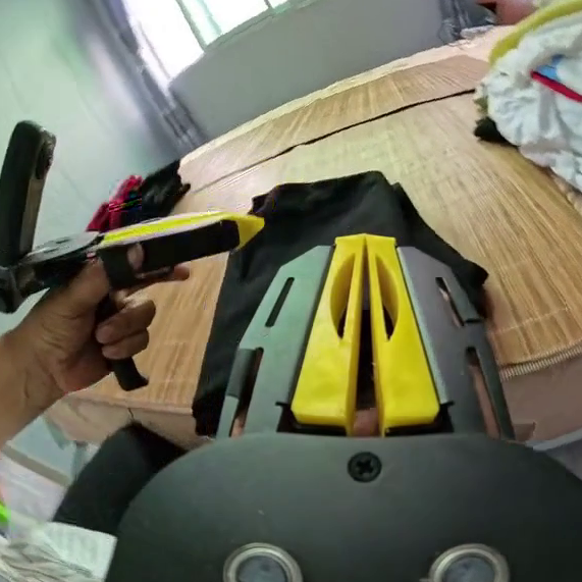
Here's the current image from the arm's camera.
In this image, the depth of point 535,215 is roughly twenty-six centimetres.
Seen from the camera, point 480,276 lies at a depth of twenty-four centimetres.
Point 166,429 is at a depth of forty-five centimetres.
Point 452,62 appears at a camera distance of eighty-five centimetres.
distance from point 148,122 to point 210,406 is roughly three hundred two centimetres
